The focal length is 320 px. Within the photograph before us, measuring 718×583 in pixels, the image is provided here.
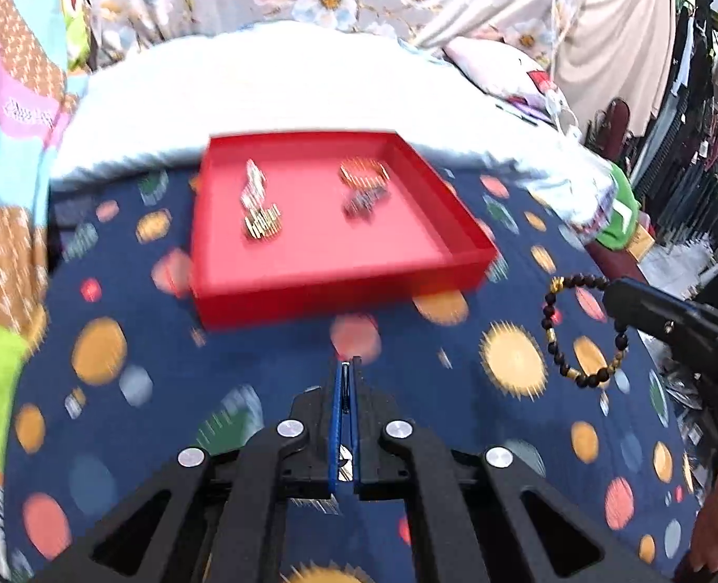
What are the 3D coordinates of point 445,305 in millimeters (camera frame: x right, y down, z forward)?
(75, 13, 271)

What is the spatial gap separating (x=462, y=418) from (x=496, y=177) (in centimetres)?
41.5

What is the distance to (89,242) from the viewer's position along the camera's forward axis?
0.248 m

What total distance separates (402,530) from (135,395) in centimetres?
19.4

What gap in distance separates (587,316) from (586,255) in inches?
5.51

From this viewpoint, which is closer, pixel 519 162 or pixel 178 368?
pixel 178 368

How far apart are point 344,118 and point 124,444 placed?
460mm

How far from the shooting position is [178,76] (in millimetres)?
484

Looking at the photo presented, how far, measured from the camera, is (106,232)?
261 mm

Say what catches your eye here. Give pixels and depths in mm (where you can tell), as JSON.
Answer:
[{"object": "bracelet", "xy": [551, 308]}, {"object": "white padded cloth", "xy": [292, 82], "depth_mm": 500}, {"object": "red tray", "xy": [345, 287], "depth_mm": 220}]

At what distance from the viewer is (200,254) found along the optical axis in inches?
8.93

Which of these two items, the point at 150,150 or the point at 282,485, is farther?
the point at 150,150

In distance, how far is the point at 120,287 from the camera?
0.732 feet

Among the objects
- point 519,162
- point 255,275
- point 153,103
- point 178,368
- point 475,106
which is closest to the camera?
point 178,368

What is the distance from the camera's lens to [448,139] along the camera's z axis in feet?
1.462

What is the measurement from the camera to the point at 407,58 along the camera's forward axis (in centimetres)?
86.8

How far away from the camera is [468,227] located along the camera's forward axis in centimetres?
28.5

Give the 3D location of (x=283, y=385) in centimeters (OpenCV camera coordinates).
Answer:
(-4.9, 6.3, 20.4)
